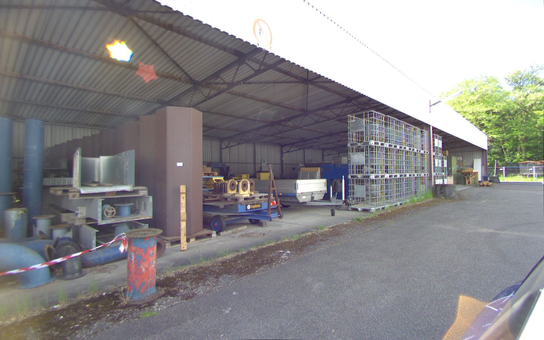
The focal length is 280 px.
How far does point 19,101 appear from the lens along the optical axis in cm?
1166

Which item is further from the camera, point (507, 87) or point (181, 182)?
point (507, 87)

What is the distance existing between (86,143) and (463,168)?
110 ft

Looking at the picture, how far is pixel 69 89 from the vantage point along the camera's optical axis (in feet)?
36.7

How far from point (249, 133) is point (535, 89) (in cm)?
5532

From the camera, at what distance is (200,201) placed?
7.08m

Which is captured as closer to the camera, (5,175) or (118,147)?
(5,175)

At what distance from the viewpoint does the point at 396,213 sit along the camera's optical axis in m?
9.56

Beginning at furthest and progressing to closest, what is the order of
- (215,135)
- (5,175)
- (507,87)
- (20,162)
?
(507,87) > (215,135) > (20,162) > (5,175)

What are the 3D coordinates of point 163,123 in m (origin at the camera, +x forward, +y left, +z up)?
(5.68, 2.13, 0.85)

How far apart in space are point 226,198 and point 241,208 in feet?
2.52

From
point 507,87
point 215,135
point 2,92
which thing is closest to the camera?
point 2,92

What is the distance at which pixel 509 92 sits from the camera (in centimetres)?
4299

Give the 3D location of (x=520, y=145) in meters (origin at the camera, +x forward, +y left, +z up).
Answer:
(50.85, -45.54, 3.69)

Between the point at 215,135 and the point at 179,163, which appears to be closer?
the point at 179,163

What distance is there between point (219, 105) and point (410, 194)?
430 inches

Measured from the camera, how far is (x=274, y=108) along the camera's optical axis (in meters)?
16.2

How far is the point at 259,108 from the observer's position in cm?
1594

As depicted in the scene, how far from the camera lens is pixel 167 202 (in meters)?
5.56

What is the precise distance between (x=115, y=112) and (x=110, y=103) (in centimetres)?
132

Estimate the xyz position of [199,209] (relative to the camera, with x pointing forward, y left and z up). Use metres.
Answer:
(5.97, 1.46, -0.87)

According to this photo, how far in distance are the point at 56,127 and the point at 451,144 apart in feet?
139

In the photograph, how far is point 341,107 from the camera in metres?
17.3
